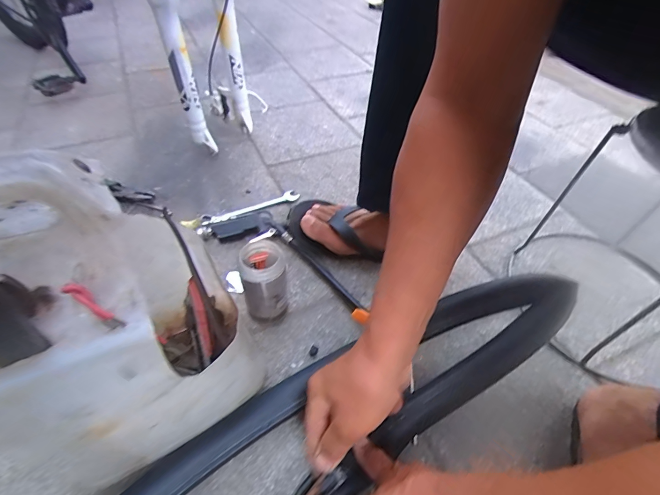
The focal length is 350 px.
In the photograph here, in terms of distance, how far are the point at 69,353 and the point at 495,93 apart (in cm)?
34.3

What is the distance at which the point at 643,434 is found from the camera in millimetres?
317

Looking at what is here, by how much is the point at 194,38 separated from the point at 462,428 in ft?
3.06

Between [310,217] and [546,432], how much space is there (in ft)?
1.37

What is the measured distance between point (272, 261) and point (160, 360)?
0.799 ft

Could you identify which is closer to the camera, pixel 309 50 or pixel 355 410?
pixel 355 410

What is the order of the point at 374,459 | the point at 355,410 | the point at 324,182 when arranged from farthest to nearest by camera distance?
the point at 324,182
the point at 374,459
the point at 355,410

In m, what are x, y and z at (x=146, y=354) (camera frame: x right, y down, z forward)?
(-0.115, 0.067, 0.222)

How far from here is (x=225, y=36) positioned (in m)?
0.81

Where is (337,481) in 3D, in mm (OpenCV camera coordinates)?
(8, 250, 376)

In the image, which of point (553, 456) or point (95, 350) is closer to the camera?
point (95, 350)

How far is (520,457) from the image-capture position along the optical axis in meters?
0.40

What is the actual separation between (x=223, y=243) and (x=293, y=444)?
345 mm

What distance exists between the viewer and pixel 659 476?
187 mm

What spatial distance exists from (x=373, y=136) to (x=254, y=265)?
0.798 ft

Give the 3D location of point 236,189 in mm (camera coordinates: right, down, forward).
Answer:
(-193, -119, 723)

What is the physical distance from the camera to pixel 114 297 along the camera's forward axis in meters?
0.22

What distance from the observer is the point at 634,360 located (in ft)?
1.58

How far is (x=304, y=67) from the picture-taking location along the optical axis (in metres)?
1.31

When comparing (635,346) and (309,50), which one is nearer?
(635,346)

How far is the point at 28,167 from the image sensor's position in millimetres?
198

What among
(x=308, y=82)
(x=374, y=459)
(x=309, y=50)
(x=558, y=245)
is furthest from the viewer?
(x=309, y=50)

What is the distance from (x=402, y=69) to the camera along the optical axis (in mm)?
466
